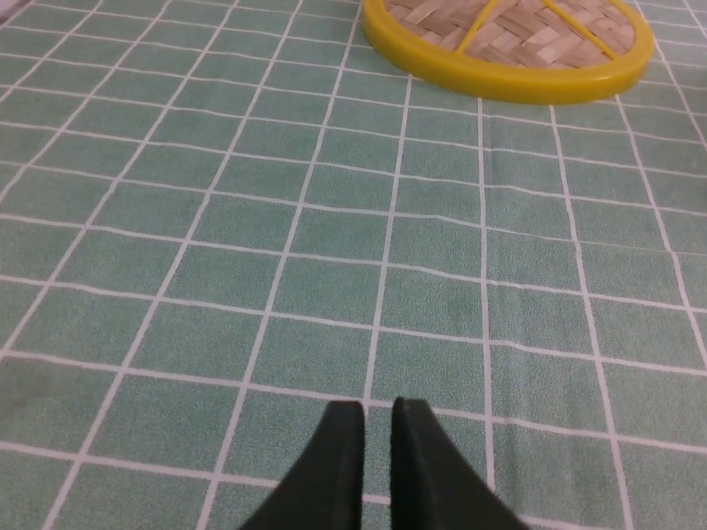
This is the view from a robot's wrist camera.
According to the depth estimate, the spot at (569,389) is 11 inches from the camera.
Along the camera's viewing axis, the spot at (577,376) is 11 inches out.
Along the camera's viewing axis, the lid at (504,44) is 18 inches out.
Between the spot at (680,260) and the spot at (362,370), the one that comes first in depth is the spot at (362,370).
